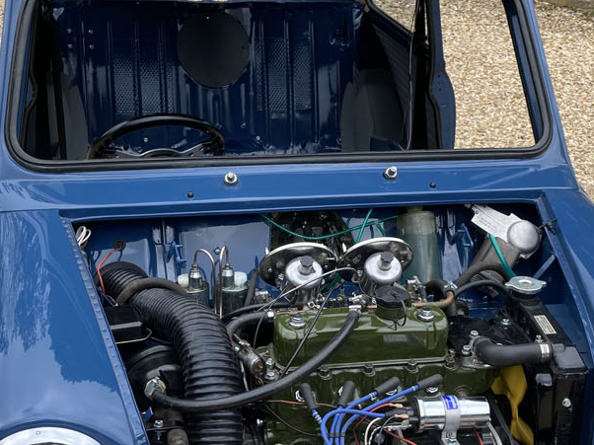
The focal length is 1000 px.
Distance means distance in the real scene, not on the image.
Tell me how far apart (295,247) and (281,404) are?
534 mm

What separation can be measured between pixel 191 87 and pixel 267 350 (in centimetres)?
195

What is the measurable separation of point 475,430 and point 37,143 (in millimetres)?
2057

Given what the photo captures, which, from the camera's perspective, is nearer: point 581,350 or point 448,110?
point 581,350

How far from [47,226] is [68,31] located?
1.65 meters

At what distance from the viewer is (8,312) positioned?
2.47 meters

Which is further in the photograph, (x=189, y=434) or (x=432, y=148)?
(x=432, y=148)

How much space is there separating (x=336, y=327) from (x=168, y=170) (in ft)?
2.61

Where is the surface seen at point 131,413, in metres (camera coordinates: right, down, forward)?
(-0.37, 0.43, 2.21)

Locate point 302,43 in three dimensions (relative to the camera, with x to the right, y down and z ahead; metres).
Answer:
(0.03, -0.78, 4.46)

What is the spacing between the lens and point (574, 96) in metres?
7.99

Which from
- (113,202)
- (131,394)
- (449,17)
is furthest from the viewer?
(449,17)

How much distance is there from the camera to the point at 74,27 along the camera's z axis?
4.25 metres

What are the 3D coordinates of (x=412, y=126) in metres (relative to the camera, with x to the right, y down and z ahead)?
(0.49, -0.40, 4.21)

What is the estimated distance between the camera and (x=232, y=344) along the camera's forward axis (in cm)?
257

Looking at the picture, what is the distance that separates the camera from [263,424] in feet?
8.48

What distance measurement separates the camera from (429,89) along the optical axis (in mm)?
4116

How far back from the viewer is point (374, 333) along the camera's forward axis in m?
2.60

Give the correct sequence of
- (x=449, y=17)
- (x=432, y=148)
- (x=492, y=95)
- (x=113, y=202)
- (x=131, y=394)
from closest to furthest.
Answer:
(x=131, y=394), (x=113, y=202), (x=432, y=148), (x=492, y=95), (x=449, y=17)

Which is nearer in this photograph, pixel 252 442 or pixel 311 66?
pixel 252 442

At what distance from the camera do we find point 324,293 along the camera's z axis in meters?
2.91

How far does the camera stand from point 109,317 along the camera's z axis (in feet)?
8.63

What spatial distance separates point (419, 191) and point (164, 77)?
170 cm
